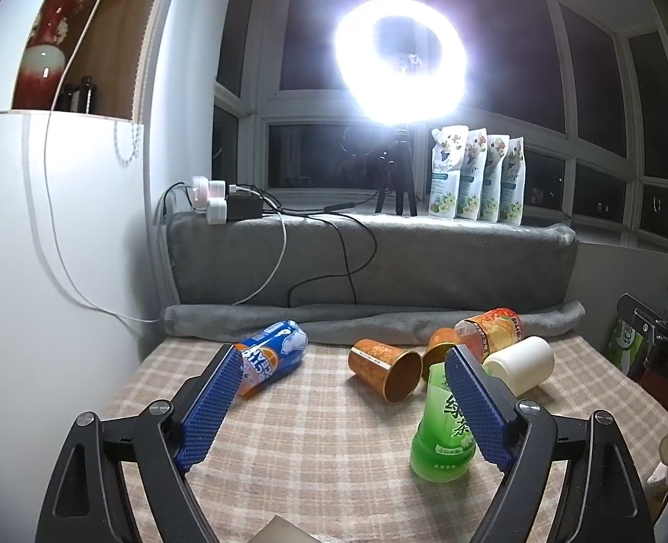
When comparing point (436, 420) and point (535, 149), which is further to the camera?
point (535, 149)

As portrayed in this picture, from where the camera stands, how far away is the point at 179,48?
0.435 metres

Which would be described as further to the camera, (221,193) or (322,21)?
(322,21)

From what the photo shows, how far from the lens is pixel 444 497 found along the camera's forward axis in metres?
0.203

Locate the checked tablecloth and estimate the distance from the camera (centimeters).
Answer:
(312, 446), 28.0 centimeters

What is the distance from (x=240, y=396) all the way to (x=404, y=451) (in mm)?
221

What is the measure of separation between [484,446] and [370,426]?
10.88 inches

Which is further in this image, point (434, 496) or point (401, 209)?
point (401, 209)

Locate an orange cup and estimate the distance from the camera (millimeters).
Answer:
[385,368], 331 millimeters

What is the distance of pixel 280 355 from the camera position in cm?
37.9

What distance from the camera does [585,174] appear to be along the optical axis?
1119 mm

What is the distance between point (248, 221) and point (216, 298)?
0.531 feet

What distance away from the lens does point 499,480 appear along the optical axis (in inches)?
8.15

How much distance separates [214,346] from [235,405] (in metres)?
0.153

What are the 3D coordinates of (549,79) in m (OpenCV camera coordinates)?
(1.169, -1.053, 0.993)

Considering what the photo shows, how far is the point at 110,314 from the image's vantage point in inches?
14.80

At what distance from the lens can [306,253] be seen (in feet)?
1.603

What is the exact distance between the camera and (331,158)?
4.013 feet

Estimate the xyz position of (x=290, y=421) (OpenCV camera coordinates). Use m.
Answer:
(-0.053, 0.181, 0.316)

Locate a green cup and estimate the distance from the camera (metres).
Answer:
(444, 432), 0.206 metres
